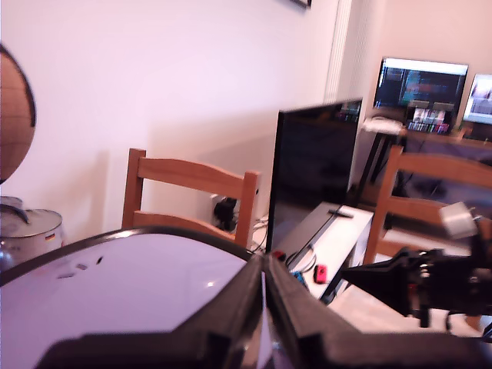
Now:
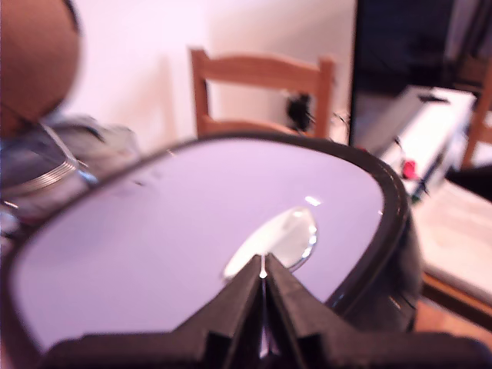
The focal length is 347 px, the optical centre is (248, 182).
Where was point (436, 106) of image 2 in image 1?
[343, 220]
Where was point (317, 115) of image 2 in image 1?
[241, 219]
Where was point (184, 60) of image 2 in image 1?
[123, 156]
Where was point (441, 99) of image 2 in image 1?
[348, 216]
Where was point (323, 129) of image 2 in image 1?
[246, 231]
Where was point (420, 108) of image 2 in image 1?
[330, 220]
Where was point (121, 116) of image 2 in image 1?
[48, 202]
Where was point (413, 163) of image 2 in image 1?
[324, 268]
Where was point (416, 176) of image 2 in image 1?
[326, 280]
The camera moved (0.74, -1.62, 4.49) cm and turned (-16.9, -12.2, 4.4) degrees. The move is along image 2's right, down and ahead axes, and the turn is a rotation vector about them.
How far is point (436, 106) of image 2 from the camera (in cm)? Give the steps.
Match in image 1: (343, 220)
Lens distortion: small
Without the rotation = (343, 220) rotated by (16.9, 12.2, -4.4) degrees = (430, 104)
Disparity in x = 430 - 436 = -6 px, too small to triangulate
Depth by eye ≈ 126.8 cm
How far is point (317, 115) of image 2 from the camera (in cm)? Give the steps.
Match in image 1: (241, 219)
Lens distortion: small
Without the rotation = (241, 219) rotated by (16.9, 12.2, -4.4) degrees = (316, 113)
Disparity in y = 113 - 115 = -2 px, too small to triangulate
Depth by eye ≈ 54.4 cm
